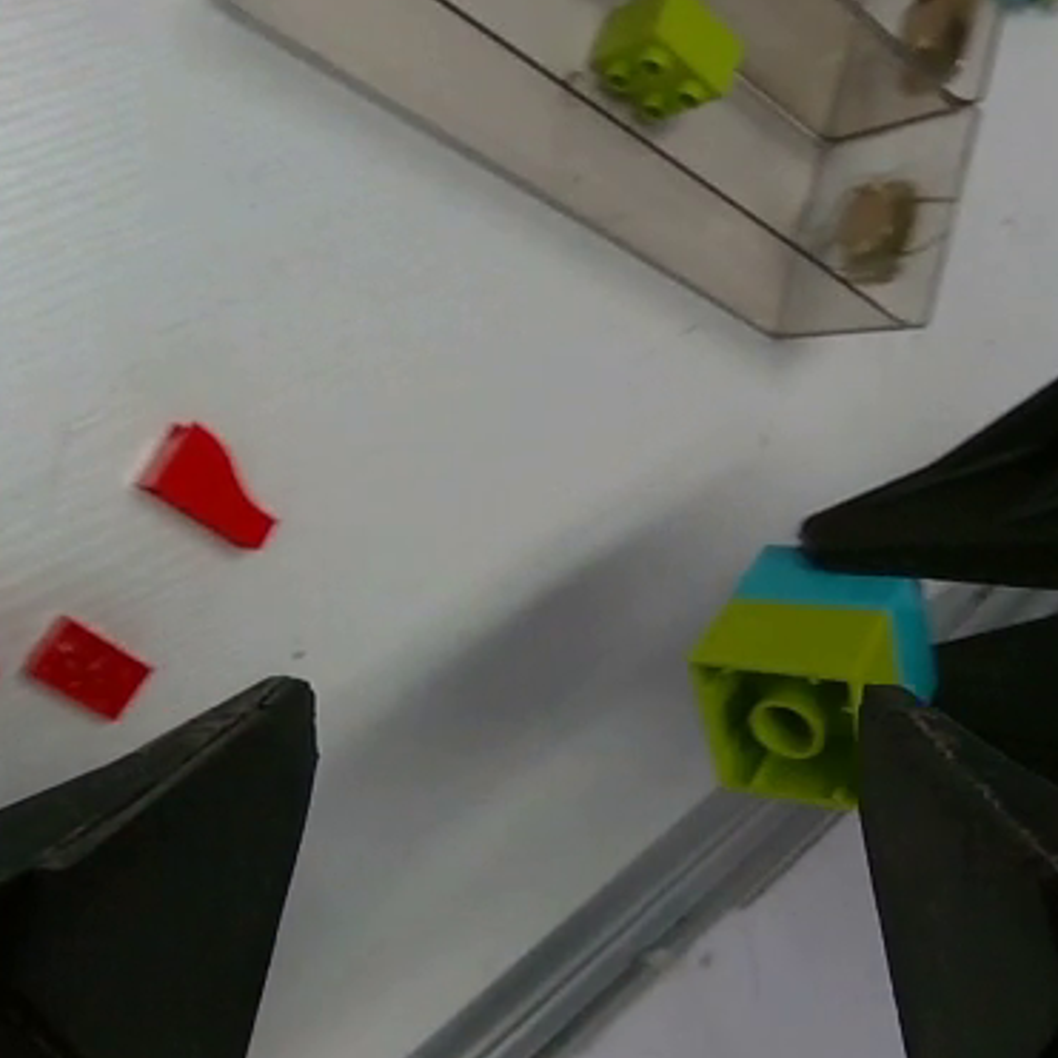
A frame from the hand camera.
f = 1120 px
[request] The small yellow-green plastic brick near x=663, y=55 — depth?
[reply] 0.334 metres, roughly.
[request] How wide is the small yellow-green plastic brick near x=663, y=55 where the fingers would close on it?
[reply] It's about 0.039 metres across.
